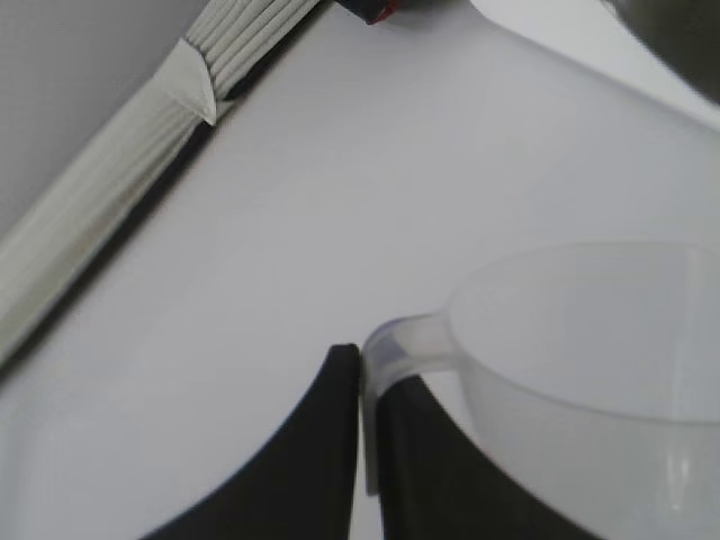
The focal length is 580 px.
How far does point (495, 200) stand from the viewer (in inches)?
17.63

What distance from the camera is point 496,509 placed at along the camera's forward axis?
0.223 feet

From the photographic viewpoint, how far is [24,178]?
71.4 centimetres

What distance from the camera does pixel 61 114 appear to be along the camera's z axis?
69.4 cm

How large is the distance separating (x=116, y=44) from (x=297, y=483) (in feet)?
2.377

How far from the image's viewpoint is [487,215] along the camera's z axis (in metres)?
0.444

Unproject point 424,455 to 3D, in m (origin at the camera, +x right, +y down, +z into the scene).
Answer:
(0.008, 0.028, 0.080)

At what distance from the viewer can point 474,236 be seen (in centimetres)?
44.0

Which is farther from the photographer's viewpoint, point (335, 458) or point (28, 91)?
point (28, 91)

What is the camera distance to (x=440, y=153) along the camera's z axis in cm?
49.3

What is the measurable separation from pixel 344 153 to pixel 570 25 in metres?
0.219

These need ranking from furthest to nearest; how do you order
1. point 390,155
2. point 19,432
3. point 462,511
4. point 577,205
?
point 19,432 → point 390,155 → point 577,205 → point 462,511

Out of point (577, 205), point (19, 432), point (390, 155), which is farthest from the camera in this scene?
point (19, 432)

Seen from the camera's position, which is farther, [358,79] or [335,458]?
[358,79]

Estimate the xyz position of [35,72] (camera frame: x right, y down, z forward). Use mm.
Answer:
(-369, -203, 652)

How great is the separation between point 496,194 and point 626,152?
0.095 meters

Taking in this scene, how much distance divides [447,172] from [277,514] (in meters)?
0.433

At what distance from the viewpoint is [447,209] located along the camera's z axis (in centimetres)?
46.3

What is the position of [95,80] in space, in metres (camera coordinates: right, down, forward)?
(-0.322, -0.207, 0.692)

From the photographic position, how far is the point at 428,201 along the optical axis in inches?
18.71

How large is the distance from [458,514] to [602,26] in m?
0.394

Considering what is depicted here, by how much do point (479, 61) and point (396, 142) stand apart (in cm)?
10.2

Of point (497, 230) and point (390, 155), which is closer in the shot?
point (497, 230)
